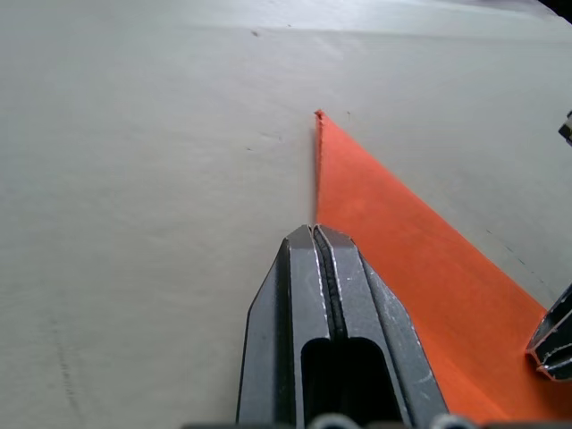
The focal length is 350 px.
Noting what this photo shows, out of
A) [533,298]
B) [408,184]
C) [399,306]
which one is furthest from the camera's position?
[408,184]

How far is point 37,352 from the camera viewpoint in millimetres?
73

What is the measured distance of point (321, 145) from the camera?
135 mm

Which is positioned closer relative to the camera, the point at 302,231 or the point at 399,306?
the point at 399,306

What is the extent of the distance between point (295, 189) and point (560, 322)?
89 mm

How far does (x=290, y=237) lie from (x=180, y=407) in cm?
4.5

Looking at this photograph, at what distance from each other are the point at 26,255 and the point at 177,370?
0.148 feet

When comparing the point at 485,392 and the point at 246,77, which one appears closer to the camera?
the point at 485,392

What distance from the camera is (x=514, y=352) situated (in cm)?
10.0

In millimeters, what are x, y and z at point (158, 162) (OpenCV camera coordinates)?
(-40, -16, 109)

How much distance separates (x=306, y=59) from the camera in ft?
0.579

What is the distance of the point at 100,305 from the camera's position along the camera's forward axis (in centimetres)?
8.1

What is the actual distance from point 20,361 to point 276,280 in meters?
0.055

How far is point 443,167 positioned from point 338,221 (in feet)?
0.236

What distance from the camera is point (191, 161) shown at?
11.4 cm

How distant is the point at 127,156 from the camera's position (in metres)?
0.107

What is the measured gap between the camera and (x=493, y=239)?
0.446 ft

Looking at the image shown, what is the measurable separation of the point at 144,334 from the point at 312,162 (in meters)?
0.081

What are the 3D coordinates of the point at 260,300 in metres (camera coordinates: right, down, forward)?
(-0.005, 0.017, 0.067)

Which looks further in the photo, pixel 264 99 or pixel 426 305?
pixel 264 99

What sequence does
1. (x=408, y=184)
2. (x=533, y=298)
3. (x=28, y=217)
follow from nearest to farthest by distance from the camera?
(x=28, y=217) → (x=533, y=298) → (x=408, y=184)

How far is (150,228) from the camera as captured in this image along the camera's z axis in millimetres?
95

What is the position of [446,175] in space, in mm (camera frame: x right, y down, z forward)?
(69, -16, 150)
